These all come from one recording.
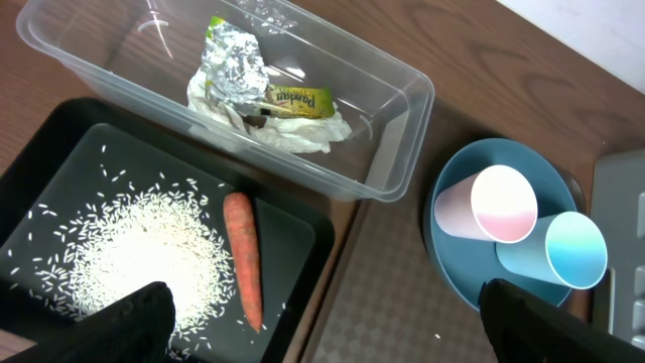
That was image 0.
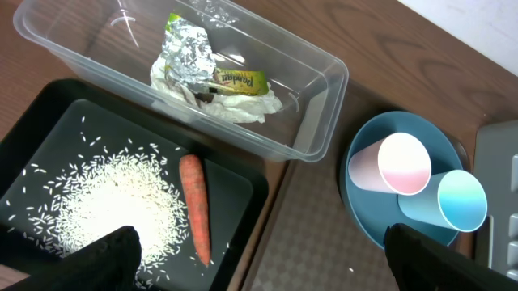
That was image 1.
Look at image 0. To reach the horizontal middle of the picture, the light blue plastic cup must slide left.
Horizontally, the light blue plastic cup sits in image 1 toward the right.
